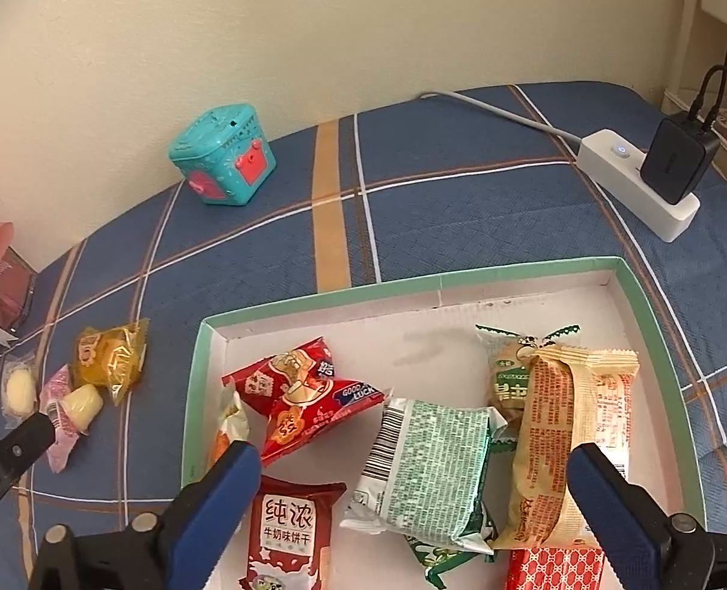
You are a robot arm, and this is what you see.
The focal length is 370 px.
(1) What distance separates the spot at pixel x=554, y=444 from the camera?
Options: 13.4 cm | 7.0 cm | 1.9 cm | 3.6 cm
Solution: 13.4 cm
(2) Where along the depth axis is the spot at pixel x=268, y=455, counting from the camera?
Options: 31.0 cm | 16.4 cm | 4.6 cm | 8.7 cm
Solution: 16.4 cm
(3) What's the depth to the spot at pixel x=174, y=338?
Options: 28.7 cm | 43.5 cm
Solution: 28.7 cm
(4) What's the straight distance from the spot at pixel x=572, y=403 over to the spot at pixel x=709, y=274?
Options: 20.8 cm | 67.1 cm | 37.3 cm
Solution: 20.8 cm
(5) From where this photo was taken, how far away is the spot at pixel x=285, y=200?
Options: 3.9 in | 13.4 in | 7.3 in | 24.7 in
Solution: 13.4 in
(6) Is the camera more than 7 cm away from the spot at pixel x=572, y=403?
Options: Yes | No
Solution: Yes
